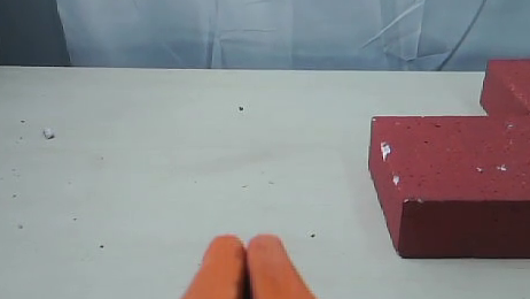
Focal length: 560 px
Query: How much farther forward along the gripper's axis is the brick at (472, 186) than the fingertips? Tell me briefly.
Result: Close to 246 millimeters.
Query: Relative to the hand, does the brick at (472, 186) fall on the left or right? Tell me briefly.
Result: Easy: right.
